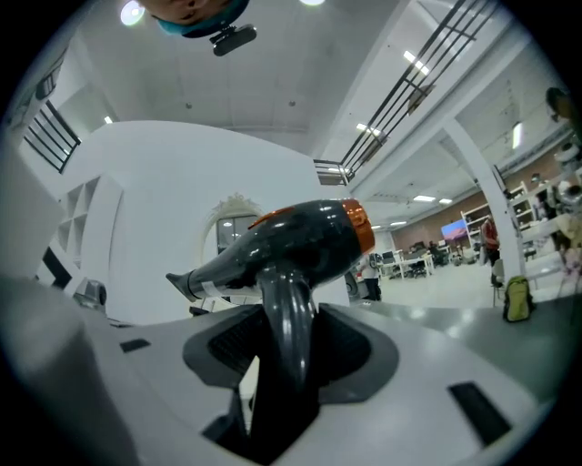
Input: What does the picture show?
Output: A fisheye view from a gripper shows a black and orange hair dryer up close in a large white room with desks and shelves in the background.
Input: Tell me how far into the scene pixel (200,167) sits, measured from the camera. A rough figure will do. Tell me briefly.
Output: 81 centimetres from the camera.
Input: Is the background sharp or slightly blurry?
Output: Slightly blurry
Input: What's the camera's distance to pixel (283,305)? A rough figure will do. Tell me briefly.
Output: Close to 9 centimetres.
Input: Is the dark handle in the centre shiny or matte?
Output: Shiny, with bright reflections
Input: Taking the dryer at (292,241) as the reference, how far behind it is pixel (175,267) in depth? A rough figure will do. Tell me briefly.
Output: by 50 centimetres
